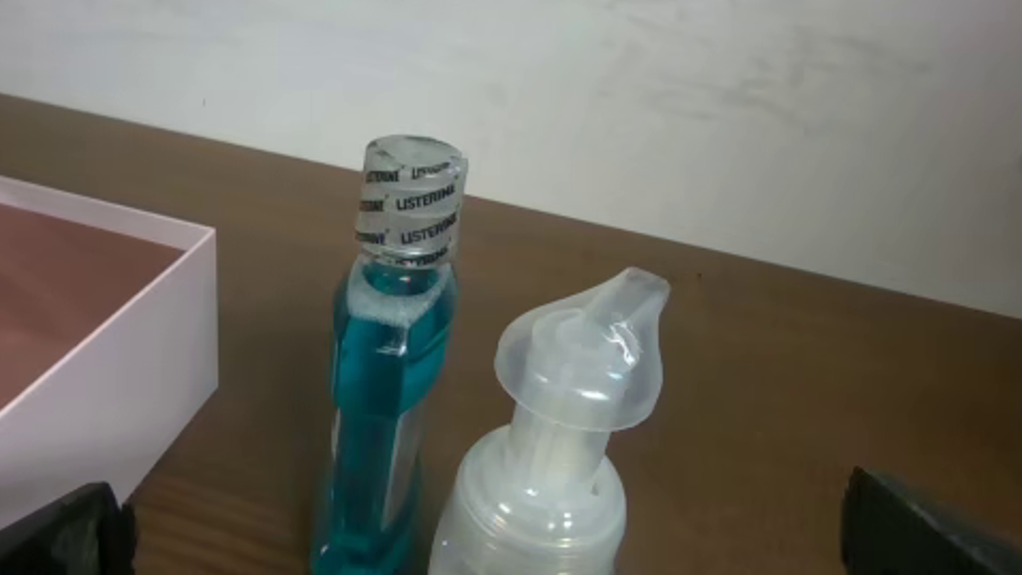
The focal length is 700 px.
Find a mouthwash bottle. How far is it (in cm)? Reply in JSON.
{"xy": [398, 291], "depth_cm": 20.9}
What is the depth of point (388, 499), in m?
0.239
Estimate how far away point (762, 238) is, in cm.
59.6
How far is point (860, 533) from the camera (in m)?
0.089
